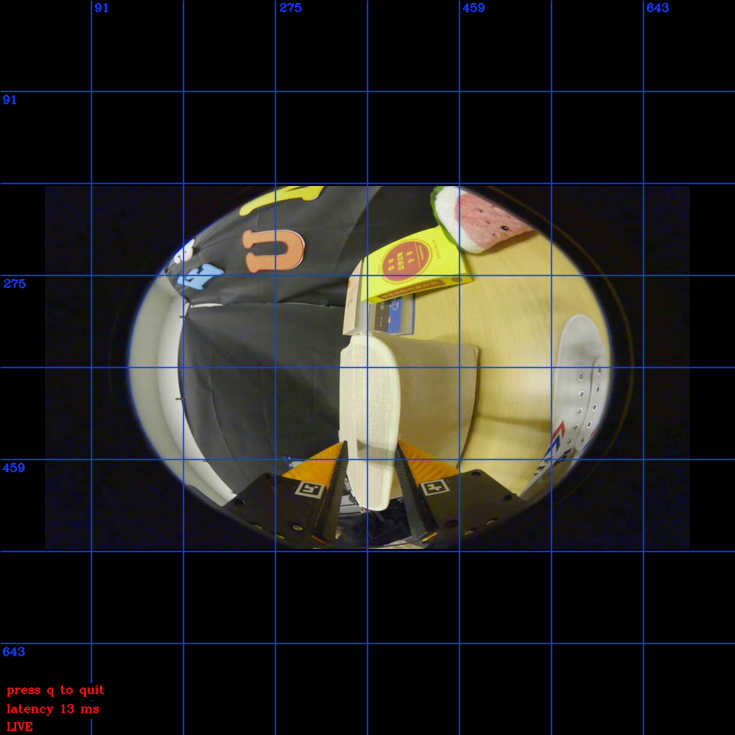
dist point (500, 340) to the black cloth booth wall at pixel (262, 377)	108.5 centimeters.
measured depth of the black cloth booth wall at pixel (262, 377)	83.3 centimeters.
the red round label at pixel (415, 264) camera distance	24.1 centimeters.
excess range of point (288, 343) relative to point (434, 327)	54.6 centimeters.
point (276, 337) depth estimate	83.2 centimeters.
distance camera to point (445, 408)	17.0 centimeters.
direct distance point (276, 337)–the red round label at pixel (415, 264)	88.6 centimeters.
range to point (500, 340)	17.6 centimeters.
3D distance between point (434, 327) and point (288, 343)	83.5 centimeters.
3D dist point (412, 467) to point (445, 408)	10.4 centimeters.
